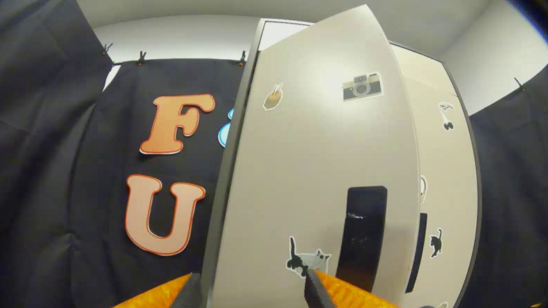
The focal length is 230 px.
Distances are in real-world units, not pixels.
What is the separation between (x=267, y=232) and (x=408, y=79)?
50.3 centimetres

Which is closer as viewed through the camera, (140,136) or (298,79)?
(298,79)

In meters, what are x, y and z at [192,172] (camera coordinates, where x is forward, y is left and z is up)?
(0.776, 0.296, -0.073)

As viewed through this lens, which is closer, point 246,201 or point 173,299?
point 173,299

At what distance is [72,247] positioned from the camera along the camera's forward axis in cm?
52.8

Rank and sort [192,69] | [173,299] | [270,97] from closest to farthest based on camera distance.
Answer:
[173,299]
[270,97]
[192,69]

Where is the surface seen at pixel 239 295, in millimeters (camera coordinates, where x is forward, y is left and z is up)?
(254, 44, -225)

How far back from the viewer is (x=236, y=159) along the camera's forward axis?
1.164ft

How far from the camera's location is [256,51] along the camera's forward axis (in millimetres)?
454

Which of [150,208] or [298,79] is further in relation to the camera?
[150,208]

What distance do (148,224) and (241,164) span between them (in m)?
0.62

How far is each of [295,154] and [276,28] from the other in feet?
1.47

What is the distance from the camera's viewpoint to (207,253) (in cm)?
30.4

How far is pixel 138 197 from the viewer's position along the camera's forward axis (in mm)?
719

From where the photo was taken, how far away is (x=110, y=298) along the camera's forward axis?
0.59 meters

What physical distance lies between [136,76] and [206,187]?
738mm

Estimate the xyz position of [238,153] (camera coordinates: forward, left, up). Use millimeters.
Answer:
(355, 56, 1)

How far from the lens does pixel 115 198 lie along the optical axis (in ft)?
2.36

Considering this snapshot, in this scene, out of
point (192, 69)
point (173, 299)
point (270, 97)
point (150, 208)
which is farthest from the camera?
point (192, 69)

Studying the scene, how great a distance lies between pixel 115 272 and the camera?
2.090ft

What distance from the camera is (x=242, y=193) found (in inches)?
12.59

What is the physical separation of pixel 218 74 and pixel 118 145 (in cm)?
57.7

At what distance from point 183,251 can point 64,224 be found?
1.682ft
